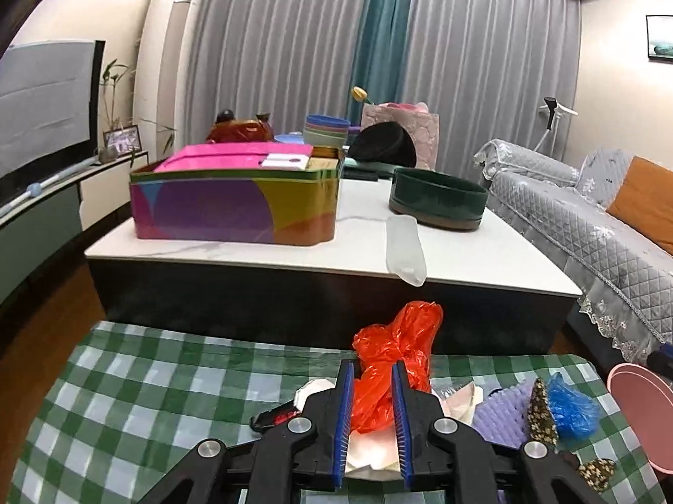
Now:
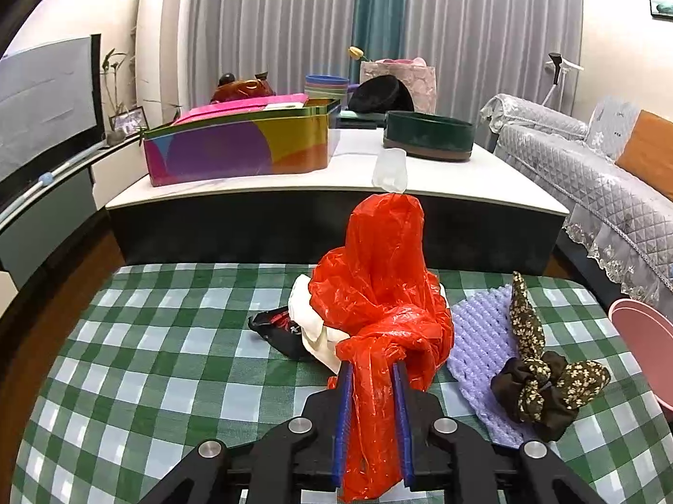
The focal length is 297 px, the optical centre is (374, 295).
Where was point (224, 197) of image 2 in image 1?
[218, 268]
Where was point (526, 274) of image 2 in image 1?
[533, 355]
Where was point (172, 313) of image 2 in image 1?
[159, 392]
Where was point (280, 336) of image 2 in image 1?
hidden
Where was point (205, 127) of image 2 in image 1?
[200, 179]
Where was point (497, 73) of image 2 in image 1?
[492, 115]
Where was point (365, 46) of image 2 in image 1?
[364, 81]
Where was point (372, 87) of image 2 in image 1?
[375, 135]
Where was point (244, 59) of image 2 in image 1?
[243, 86]
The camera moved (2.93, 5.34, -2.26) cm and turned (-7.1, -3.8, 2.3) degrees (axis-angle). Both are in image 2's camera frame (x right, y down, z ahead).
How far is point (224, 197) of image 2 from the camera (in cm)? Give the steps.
Same point in image 1: (218, 268)
Lens distortion: too large to triangulate
Estimated depth ~ 26.9 cm
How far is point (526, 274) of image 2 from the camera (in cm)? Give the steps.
Same point in image 1: (533, 355)
Lens distortion: too large to triangulate
Estimated depth ~ 35.2 cm
